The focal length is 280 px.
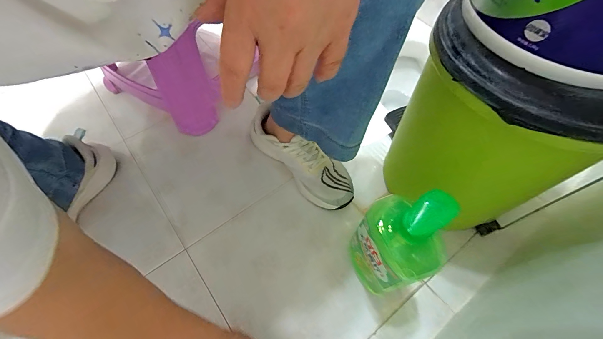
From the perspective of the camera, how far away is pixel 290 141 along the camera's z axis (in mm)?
505

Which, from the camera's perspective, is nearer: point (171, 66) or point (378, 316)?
point (378, 316)

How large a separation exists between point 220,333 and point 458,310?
1.234 ft

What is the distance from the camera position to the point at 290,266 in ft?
1.633

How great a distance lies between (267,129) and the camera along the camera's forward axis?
0.530 metres

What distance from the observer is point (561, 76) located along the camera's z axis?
0.872 ft

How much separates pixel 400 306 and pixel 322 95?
1.203 ft

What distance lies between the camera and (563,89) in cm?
26.9

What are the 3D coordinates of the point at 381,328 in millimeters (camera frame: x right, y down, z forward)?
(127, 255, 449)

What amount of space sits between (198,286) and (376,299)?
301mm

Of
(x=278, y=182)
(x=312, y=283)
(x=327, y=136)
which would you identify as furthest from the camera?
(x=278, y=182)

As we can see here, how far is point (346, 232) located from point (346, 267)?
65 millimetres

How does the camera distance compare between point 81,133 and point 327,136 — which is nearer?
point 327,136

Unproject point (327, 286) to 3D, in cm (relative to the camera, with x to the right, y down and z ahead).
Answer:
(4.4, 20.1, 48.0)

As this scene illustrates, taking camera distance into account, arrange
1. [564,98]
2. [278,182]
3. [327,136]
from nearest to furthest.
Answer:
[564,98] < [327,136] < [278,182]

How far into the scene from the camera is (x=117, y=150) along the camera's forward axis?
60.2 cm

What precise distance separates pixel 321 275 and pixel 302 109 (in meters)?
0.286

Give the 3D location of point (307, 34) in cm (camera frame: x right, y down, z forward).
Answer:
(0.3, -7.7, 16.1)

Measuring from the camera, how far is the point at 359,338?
441mm

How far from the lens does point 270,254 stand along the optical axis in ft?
1.677

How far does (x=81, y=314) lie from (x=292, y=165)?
36.9cm

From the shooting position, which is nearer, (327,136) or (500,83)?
(500,83)

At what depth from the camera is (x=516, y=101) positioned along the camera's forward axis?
10.73 inches
